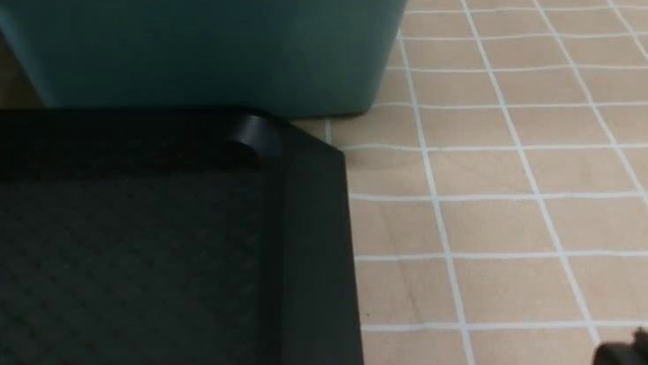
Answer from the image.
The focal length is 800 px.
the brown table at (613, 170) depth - 0.403 metres
